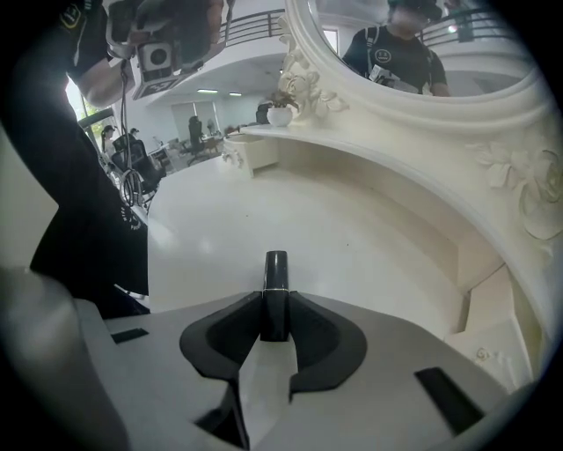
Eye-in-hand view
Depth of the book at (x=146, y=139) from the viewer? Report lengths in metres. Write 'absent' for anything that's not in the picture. absent
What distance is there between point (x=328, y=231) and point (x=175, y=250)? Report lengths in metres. 0.209
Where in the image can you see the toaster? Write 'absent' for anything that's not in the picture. absent
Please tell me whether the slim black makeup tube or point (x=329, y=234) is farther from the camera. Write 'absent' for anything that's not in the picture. point (x=329, y=234)
